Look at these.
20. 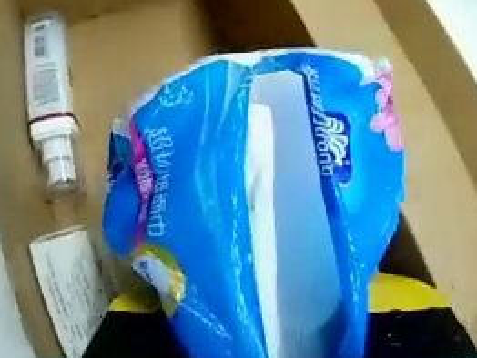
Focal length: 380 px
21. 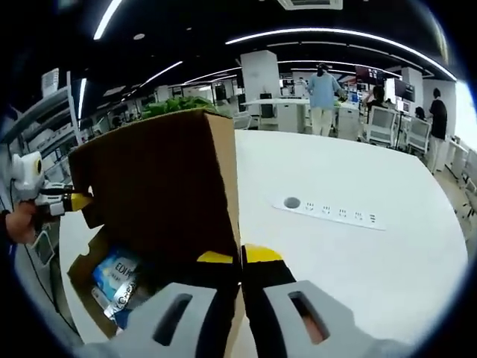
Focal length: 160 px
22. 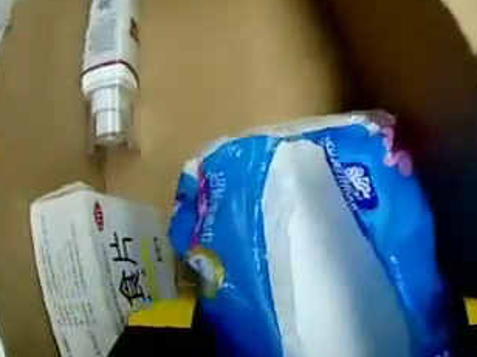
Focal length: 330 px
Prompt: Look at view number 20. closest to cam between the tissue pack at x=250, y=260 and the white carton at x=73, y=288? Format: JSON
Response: {"answer": "tissue pack"}

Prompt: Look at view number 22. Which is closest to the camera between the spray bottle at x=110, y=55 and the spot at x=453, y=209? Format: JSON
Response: {"answer": "spot at x=453, y=209"}

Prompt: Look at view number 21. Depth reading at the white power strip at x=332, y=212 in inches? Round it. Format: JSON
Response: {"answer_in": 12}

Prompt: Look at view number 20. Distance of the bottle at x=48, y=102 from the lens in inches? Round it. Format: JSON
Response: {"answer_in": 8}

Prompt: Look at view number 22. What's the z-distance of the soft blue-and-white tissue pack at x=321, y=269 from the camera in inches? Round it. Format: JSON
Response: {"answer_in": 3}

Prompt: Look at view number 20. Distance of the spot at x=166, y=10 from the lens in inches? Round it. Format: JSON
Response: {"answer_in": 10}

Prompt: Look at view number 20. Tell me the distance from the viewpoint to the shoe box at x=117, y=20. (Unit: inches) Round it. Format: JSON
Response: {"answer_in": 10}

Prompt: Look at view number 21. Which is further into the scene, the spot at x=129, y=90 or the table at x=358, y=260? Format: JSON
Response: {"answer": "spot at x=129, y=90"}

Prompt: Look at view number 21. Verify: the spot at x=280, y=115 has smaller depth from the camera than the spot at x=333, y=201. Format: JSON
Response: {"answer": false}

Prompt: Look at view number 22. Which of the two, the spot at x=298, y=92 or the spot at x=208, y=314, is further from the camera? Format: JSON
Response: {"answer": "spot at x=298, y=92"}

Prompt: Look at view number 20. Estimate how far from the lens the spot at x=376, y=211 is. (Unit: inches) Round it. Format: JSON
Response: {"answer_in": 3}

